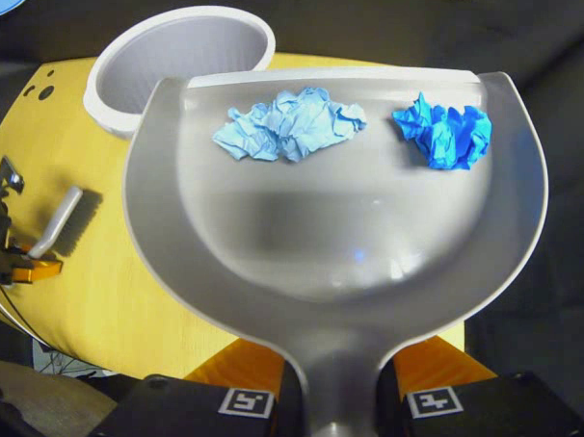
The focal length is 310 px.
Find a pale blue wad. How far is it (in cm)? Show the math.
Location: (288, 125)
Edges: (222, 149), (356, 104)
Span in the image = √((356 - 222)² + (149 - 104)²) = 141 px
Physical span ≈ 7.8 cm
Depth = focal length × physical span / span in the image = 310 × 7.8 / 141 = 17.1 cm
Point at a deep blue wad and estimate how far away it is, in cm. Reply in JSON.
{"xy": [443, 134], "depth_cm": 14.7}
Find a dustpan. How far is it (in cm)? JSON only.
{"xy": [332, 211], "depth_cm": 15.4}
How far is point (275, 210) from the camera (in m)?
0.155
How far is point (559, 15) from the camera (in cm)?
37.6
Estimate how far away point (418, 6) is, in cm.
44.0
